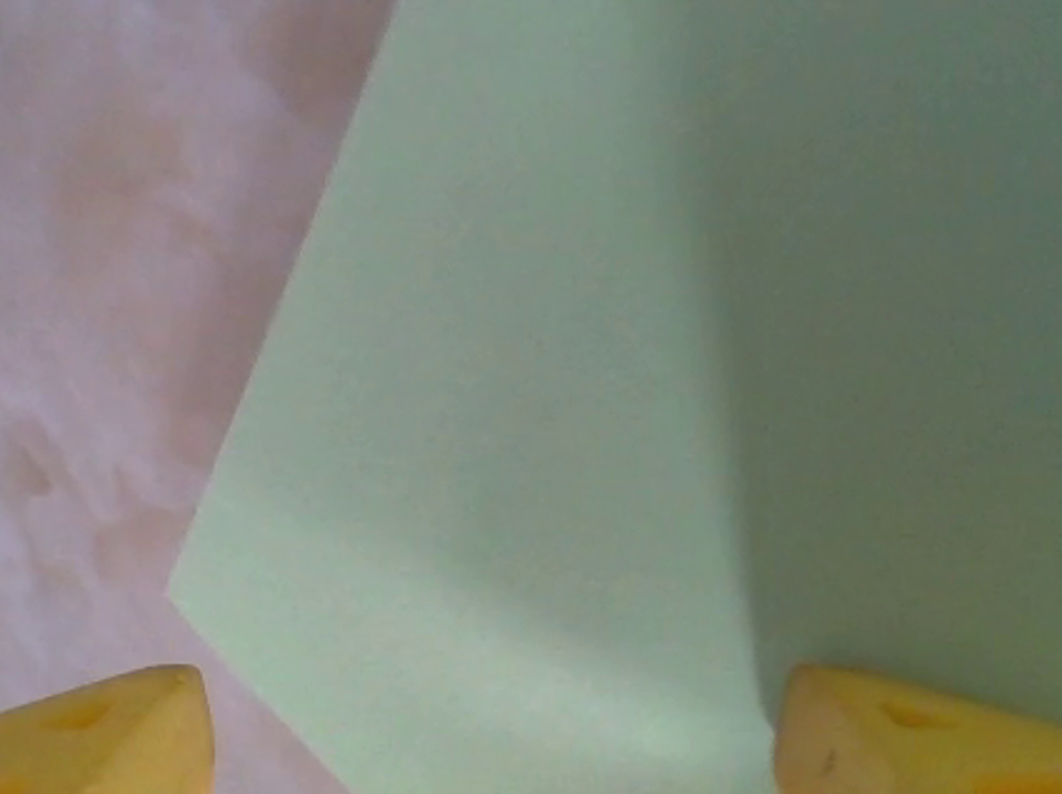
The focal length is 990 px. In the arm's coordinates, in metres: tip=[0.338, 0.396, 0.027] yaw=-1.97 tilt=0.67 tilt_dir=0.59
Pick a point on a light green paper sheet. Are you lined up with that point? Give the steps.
Light green paper sheet: pixel (790, 285)
Where the gripper would land if lowered vertically: (581, 657)
Error right in the picture: about 0.022 m
Error up in the picture: about 0.041 m
Picture right, in the arm's axes = (cos(yaw), sin(yaw)) = (cos(-1.97), sin(-1.97)) = (-0.389, -0.921)
Picture up, in the arm's axes = (-sin(yaw), cos(yaw)) = (0.921, -0.389)
Move = error right * picture right + error up * picture up = 0.022 * (-0.389, -0.921) + 0.041 * (0.921, -0.389) = (0.029, -0.036) m
New position = tip + move = (0.338, 0.396) + (0.029, -0.036) = (0.367, 0.360) m
Length of the move = sqrt(0.029^2 + (-0.036)^2) = 0.046 m
Lined up (within 0.02 m)? 0.046 >= 0.02, so no
